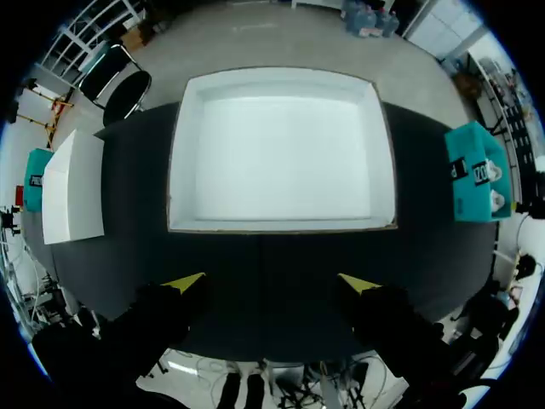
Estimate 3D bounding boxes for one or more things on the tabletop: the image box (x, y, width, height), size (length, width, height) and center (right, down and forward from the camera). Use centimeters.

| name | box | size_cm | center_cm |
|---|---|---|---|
| white open box | [167, 67, 229, 166] | [38.3, 30.4, 8.9] | [2.4, -11.0, 31.0] |

